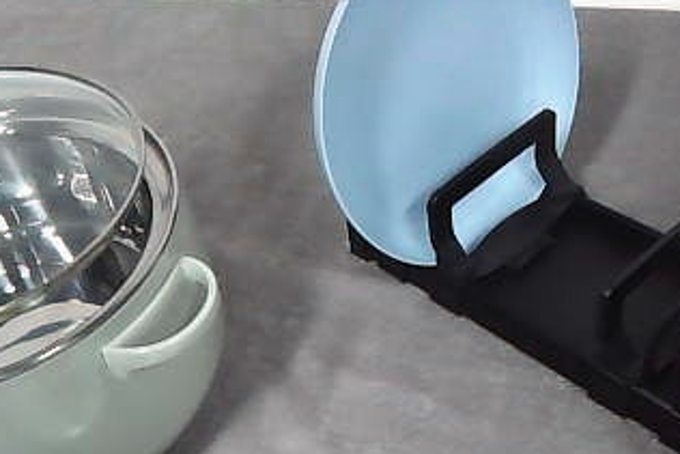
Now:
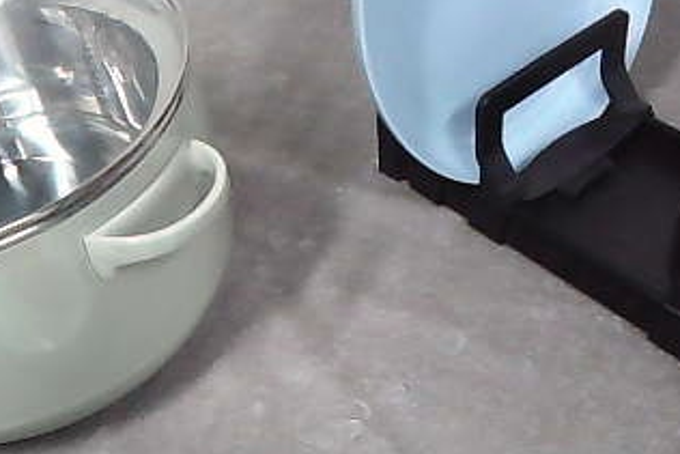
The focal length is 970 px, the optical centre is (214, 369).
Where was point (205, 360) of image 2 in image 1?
[208, 434]
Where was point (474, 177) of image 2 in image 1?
[431, 259]
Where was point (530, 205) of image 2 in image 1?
[480, 282]
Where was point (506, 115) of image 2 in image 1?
[455, 206]
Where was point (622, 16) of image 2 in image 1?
[550, 114]
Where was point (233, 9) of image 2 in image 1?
[213, 105]
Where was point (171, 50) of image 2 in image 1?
[160, 176]
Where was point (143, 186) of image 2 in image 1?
[147, 300]
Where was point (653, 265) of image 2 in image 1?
[589, 330]
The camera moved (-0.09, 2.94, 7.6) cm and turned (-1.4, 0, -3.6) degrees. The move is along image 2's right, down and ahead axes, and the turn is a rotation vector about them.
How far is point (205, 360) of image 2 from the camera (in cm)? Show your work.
Match in image 1: (208, 434)
Lens distortion: small
Without the rotation = (208, 434) rotated by (1.4, 0, 3.6) degrees = (205, 410)
Parallax in y = 410 − 360 = 50 px
Pixels from centre = 410 − 369 = 41 px
Depth = (focal length × move down − pixels from centre × move ahead) ÷ parallax = (970 × 2.94 − 41 × 7.6) ÷ 50 = (2851.8 − 311.6) ÷ 50 = 2540.2 ÷ 50 = 50.8 cm
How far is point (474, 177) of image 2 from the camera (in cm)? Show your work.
Match in image 1: (431, 259)
Lens distortion: small
Without the rotation = (431, 259) rotated by (1.4, 0, 3.6) degrees = (439, 249)
Parallax in y = 249 − 177 = 72 px
Pixels from centre = 249 − 369 = -120 px
Depth = (focal length × move down − pixels from centre × move ahead) ÷ parallax = (970 × 2.94 − (-120) × 7.6) ÷ 72 = (2851.8 − (-912)) ÷ 72 = 3763.8 ÷ 72 = 52.3 cm
